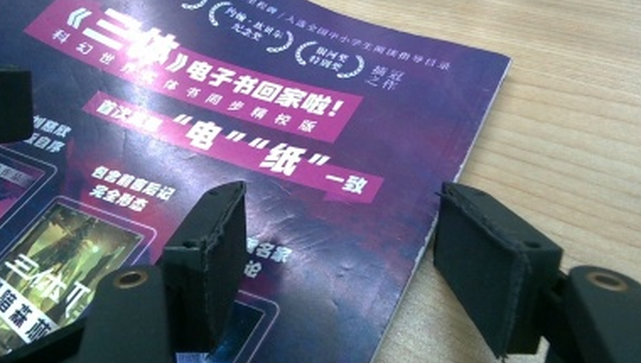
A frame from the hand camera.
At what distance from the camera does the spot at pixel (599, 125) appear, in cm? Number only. 12.8
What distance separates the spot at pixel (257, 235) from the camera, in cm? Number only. 9.6
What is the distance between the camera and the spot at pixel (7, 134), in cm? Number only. 11.2
